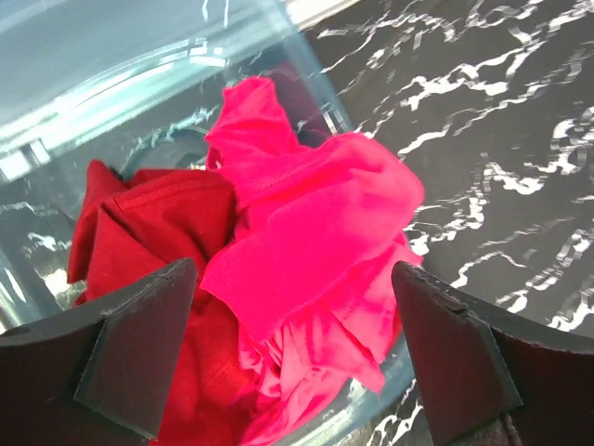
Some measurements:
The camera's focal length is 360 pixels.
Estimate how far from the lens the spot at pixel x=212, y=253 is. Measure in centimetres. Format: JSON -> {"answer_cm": 23.4}
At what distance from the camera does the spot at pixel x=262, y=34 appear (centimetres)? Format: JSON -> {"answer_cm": 32.8}
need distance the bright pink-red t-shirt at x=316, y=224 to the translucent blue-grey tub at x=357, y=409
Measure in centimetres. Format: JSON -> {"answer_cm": 22.2}
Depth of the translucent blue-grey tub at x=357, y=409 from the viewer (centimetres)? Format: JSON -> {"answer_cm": 33.9}
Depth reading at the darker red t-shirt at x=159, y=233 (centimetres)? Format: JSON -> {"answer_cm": 22.2}
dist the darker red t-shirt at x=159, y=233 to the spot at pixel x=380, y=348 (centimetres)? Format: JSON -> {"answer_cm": 15.4}
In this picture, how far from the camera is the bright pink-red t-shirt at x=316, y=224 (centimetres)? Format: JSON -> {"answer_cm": 20.7}
